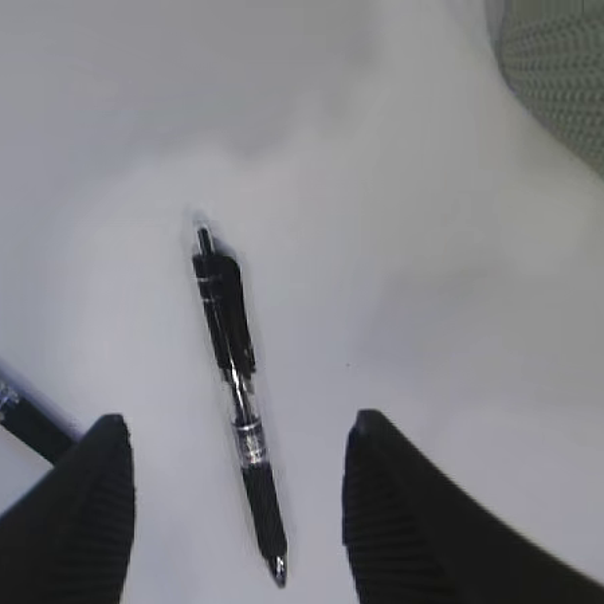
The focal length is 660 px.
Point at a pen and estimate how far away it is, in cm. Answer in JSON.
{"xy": [218, 271], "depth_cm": 23.5}
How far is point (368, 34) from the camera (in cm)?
23.8
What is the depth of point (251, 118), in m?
0.235
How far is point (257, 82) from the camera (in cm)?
23.3
